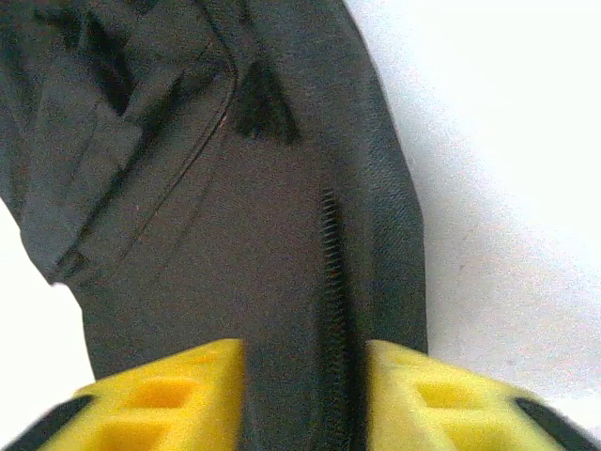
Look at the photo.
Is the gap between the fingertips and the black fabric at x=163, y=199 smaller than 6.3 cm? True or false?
False
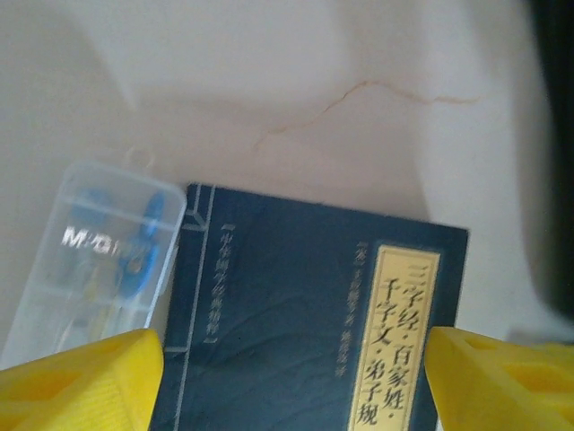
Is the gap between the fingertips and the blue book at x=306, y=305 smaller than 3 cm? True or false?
False
